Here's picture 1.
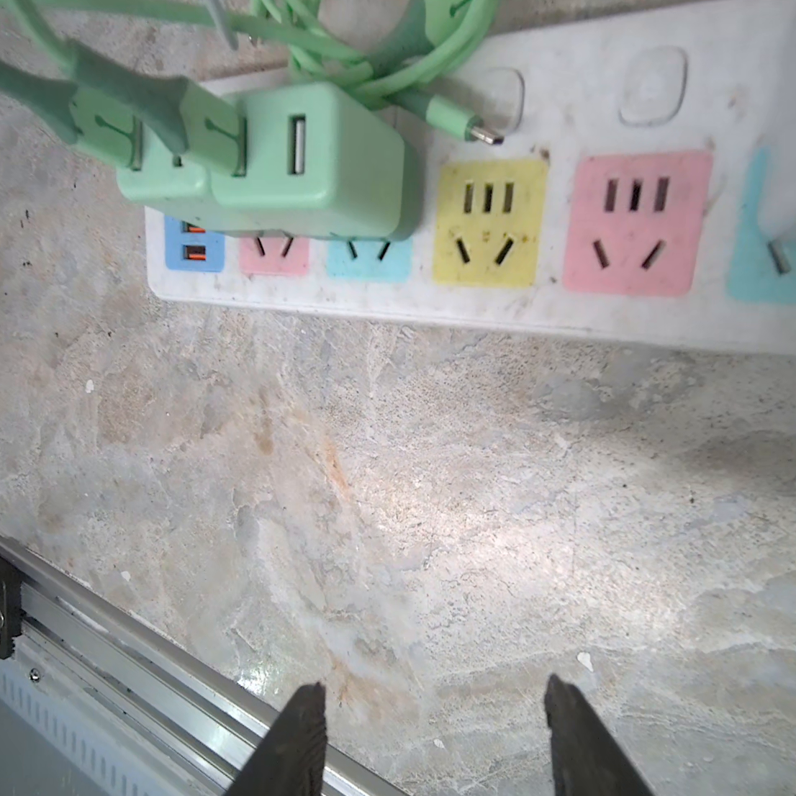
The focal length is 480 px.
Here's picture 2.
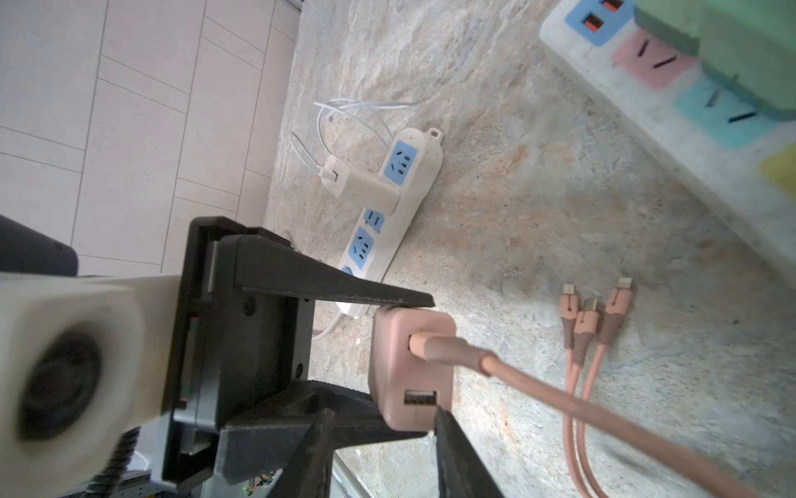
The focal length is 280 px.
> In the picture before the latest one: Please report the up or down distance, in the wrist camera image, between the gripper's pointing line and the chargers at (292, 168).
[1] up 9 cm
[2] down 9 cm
[1]
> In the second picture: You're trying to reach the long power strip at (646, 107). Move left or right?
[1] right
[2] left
[1]
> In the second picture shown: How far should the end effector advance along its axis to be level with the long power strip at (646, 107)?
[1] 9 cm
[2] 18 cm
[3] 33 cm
[1]
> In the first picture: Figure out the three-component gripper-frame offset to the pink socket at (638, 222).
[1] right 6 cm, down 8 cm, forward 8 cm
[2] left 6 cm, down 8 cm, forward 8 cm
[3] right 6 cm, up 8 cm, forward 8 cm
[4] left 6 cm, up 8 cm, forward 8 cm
[3]
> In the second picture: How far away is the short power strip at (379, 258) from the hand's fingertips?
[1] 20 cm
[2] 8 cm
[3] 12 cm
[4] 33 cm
[1]
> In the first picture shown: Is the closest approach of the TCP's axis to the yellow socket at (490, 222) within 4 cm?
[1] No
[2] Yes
[1]
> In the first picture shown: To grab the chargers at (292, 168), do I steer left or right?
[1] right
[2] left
[2]
